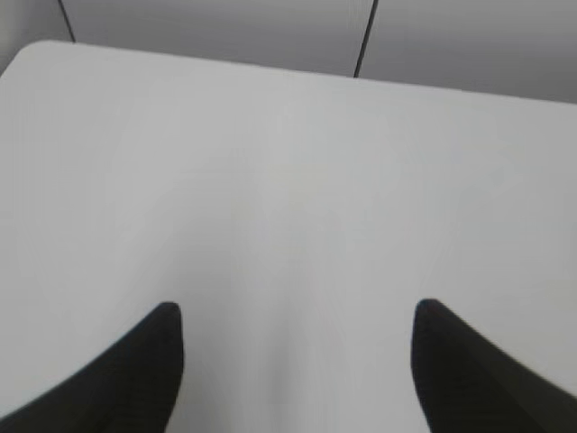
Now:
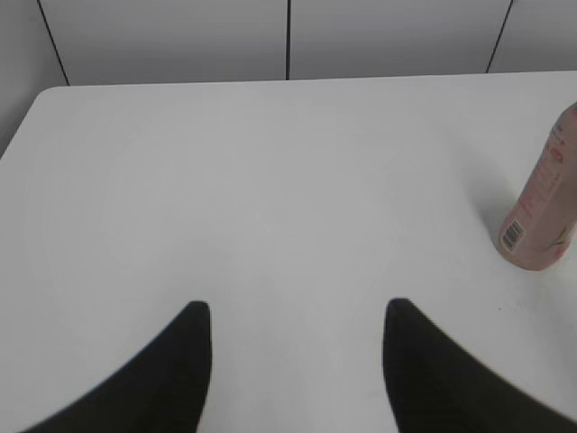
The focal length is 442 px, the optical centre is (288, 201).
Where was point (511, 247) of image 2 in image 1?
out of view
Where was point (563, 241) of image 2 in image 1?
out of view
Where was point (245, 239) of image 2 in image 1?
[258, 373]
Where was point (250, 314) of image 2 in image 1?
out of view
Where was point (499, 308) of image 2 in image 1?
out of view
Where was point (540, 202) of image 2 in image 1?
out of view
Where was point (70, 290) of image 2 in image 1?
out of view
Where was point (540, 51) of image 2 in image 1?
out of view
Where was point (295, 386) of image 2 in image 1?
out of view
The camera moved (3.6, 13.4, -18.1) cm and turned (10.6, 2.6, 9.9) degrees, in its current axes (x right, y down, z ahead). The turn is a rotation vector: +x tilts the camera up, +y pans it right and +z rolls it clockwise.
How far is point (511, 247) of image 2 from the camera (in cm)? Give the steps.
Same point in image 1: out of view, so can't triangulate
Depth ≈ 43.7 cm
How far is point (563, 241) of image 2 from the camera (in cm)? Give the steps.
Same point in image 1: out of view, so can't triangulate
Depth ≈ 41.0 cm
